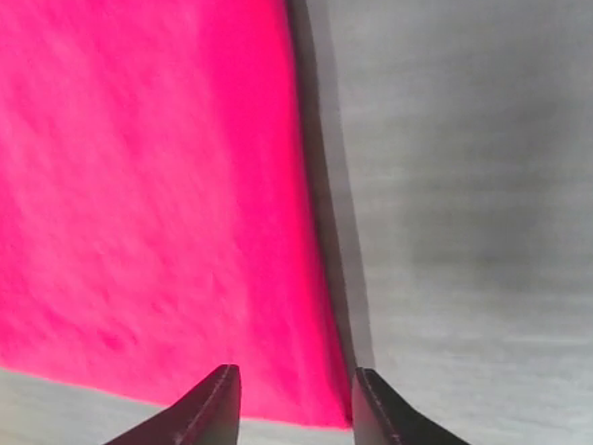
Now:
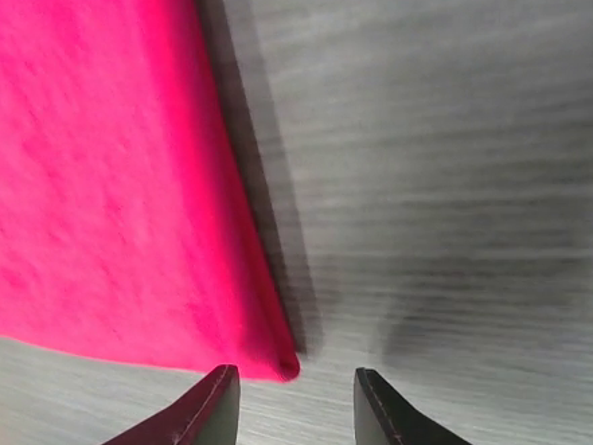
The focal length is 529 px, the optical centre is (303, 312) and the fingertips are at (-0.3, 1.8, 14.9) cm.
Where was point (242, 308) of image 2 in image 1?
[320, 371]
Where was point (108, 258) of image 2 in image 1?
[207, 328]
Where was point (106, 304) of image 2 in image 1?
[200, 364]
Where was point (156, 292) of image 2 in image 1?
[249, 356]
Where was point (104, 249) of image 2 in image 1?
[205, 320]
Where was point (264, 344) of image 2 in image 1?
[334, 400]
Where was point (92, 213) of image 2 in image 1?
[198, 292]
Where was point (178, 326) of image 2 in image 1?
[266, 384]
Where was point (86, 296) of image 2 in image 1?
[181, 357]
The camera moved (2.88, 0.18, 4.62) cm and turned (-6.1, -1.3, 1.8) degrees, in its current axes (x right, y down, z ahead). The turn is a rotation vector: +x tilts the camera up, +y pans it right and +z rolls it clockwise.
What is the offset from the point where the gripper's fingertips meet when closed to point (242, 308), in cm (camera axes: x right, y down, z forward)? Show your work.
In image 1: (320, 371)
Lens distortion: small
Without the rotation = (320, 371) rotated by (6.1, 1.3, -1.8) degrees = (333, 314)
Shift in x = 333 - 242 = 91 px
Pixels from centre = 333 - 303 = 30 px
Depth = (focal length · move right - pixels from centre · move ahead) / shift = (529 · 2.88 - 30 · 4.62) / 91 = (1523.52 - 138.6) / 91 = 1384.92 / 91 = 15.2 cm
Right of the camera = (x - centre x) · depth / focal length = (242 - 303) · 15.2 / 529 = -1.8 cm
Down from the camera = (y - centre y) · depth / focal length = (308 - 312) · 15.2 / 529 = -0.1 cm
From the fingertips = (right, down, depth) - fingertips = (-1.8, -0.1, 15.2) - (-0.3, 1.8, 14.9) = (-1.5, -1.9, 0.3) cm
Between the fingers? no
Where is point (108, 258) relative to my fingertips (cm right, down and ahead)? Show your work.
In image 1: (207, 328)
Lens distortion: small
Without the rotation = (207, 328) rotated by (6.1, 1.3, -1.8) degrees = (219, 274)
Shift in x = 219 - 108 = 111 px
Pixels from centre = 219 - 303 = -84 px
Depth = (focal length · move right - pixels from centre · move ahead) / shift = (529 · 2.88 - (-84) · 4.62) / 111 = (1523.52 - (-388.08)) / 111 = 1911.6 / 111 = 17.2 cm
Right of the camera = (x - centre x) · depth / focal length = (108 - 303) · 17.2 / 529 = -6.3 cm
Down from the camera = (y - centre y) · depth / focal length = (258 - 312) · 17.2 / 529 = -1.8 cm
From the fingertips = (right, down, depth) - fingertips = (-6.3, -1.8, 17.2) - (-0.3, 1.8, 14.9) = (-6.0, -3.6, 2.3) cm
Between the fingers? no
